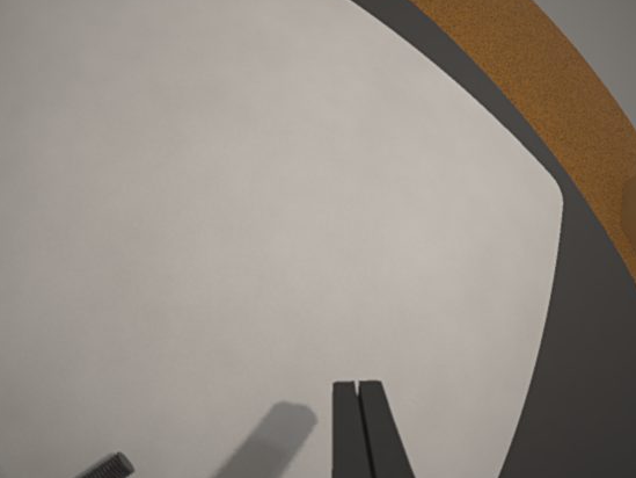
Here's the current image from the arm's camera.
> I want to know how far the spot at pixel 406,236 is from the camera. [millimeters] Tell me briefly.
Depth: 120 mm.
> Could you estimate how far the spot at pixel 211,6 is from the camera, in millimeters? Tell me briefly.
Roughly 123 mm.
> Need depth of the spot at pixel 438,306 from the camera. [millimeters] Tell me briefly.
About 116 mm from the camera.
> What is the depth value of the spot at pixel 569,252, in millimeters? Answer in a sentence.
Its depth is about 162 mm.
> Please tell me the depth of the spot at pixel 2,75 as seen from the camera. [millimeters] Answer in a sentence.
I'd estimate 83 mm.
